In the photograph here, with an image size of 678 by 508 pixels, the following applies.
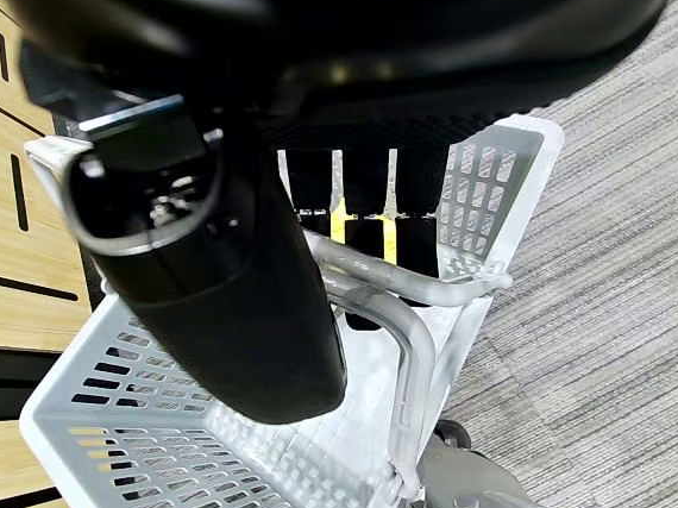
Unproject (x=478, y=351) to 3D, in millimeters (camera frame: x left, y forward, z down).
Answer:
(-227, 584, 159)

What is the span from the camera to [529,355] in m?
0.563

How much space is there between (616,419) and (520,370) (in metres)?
0.137

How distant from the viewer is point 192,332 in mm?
65

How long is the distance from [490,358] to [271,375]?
0.578 m

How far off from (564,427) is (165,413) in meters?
0.540

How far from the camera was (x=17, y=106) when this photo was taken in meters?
0.915

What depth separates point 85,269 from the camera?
80.7 cm

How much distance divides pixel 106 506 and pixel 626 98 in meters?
0.897

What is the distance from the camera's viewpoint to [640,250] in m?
0.566

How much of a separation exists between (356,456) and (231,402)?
1.047 feet

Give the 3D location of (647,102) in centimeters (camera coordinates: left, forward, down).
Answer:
(-53.6, 63.1, -26.2)

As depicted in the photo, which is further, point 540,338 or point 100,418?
point 540,338

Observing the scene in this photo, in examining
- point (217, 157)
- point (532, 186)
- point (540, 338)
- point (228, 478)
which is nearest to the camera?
point (217, 157)

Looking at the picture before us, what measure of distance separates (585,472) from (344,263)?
609mm

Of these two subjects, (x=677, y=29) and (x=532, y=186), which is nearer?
(x=532, y=186)

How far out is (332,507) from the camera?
34.1 cm

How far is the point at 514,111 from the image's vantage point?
6.2 centimetres

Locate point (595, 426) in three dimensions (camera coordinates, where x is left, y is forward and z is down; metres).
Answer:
(-0.370, 0.517, 0.249)

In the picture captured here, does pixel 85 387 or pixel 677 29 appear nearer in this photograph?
pixel 85 387

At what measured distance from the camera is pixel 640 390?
0.516 meters

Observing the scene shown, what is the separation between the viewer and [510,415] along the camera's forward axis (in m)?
0.546

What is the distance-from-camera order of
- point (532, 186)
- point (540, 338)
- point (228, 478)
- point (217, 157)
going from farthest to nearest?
point (540, 338), point (228, 478), point (532, 186), point (217, 157)
